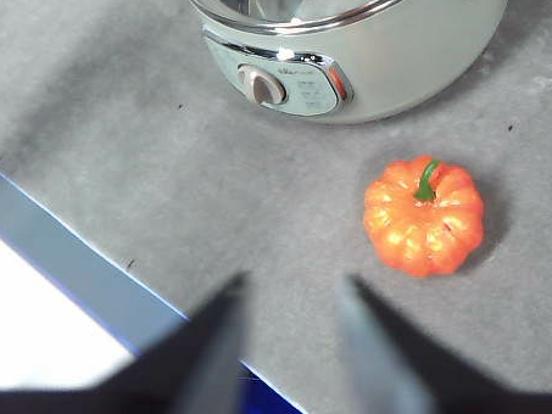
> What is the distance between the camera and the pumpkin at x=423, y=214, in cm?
From the viewpoint of this photo, the pumpkin at x=423, y=214 is 35.1 centimeters away.
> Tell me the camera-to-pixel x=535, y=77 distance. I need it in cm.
The estimated depth of pixel x=535, y=77 from the camera is 41.4 centimeters.
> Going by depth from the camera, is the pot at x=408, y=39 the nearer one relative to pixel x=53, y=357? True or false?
true
